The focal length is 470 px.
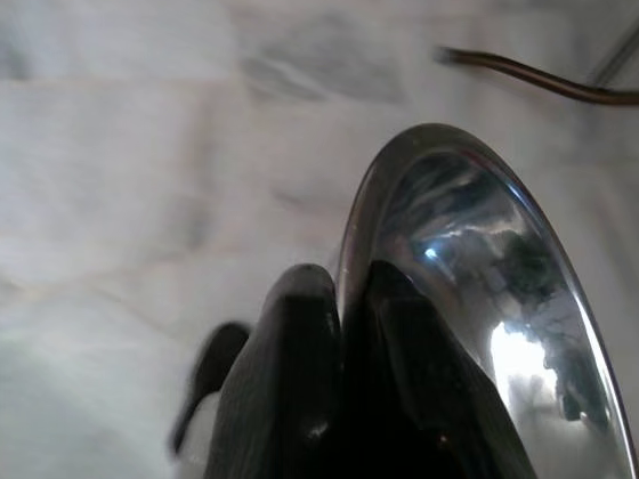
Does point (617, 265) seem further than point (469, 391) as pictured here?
Yes

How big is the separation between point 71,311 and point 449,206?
582mm

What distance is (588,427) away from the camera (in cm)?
19.2

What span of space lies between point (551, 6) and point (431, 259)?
894mm

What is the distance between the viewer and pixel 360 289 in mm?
86

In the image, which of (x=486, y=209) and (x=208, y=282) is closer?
(x=486, y=209)

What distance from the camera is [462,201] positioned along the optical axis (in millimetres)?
175

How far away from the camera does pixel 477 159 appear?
16.3 centimetres

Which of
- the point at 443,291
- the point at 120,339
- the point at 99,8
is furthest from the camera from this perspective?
the point at 99,8

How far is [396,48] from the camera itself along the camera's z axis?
800 mm

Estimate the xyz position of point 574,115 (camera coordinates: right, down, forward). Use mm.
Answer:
(460, -223, 845)

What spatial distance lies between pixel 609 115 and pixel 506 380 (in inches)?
33.66

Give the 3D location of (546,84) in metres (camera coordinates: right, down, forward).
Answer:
(0.337, -0.230, 0.697)

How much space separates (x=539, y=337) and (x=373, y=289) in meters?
0.148

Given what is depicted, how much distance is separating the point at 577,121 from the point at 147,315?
2.629 feet

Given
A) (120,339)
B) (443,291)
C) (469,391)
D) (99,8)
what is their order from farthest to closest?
(99,8) > (120,339) > (443,291) > (469,391)

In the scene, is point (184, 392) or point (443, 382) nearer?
point (443, 382)

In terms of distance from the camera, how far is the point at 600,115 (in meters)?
0.856

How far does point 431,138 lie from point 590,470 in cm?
15.2

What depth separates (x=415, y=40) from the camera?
0.806 meters

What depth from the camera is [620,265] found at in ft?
2.739

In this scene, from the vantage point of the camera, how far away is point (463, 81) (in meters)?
0.812

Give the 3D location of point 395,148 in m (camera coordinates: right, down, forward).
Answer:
(0.020, -0.024, 0.124)
